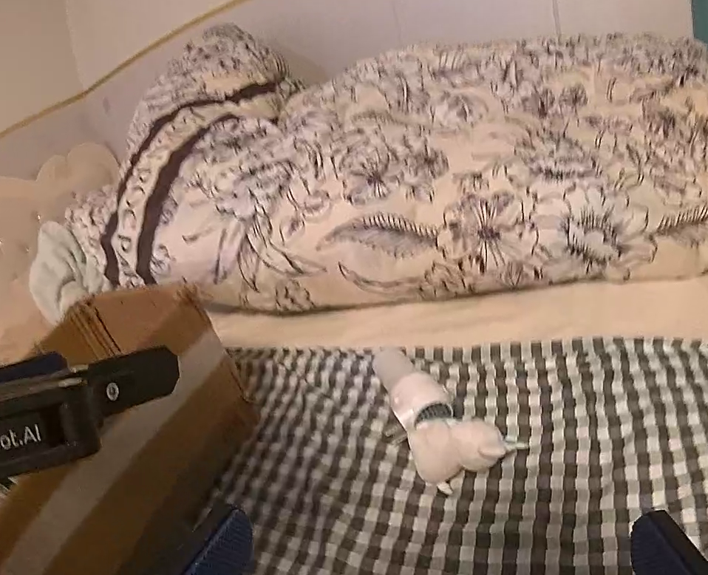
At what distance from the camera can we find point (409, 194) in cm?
49.6

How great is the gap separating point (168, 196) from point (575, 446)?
0.585 metres

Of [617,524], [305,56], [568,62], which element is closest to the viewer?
[617,524]

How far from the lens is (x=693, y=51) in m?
0.528

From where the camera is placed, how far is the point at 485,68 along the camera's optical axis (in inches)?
24.62

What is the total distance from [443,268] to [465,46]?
438 millimetres

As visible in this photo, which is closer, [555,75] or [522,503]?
[522,503]

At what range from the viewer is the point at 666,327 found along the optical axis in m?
0.359

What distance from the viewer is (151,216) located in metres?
0.608

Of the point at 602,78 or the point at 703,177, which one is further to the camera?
the point at 602,78

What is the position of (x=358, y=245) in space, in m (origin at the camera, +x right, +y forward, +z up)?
(0.005, 0.503, 0.046)

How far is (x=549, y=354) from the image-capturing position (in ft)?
1.223

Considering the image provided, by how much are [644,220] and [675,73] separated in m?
0.292

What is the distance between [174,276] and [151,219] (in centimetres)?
9.7

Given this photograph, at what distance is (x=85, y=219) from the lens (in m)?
0.710

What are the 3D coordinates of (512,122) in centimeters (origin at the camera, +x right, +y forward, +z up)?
(19.4, 54.7, 22.4)

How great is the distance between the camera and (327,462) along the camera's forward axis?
0.353 metres

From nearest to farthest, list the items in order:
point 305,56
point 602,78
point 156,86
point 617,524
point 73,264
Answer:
point 617,524 < point 602,78 < point 73,264 < point 156,86 < point 305,56

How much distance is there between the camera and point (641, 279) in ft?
1.414

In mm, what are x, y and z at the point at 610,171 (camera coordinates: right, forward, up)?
(269, 432, 140)

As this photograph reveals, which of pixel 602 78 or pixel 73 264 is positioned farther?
pixel 73 264

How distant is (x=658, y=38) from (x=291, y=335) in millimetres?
743

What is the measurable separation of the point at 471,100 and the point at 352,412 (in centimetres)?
47.6
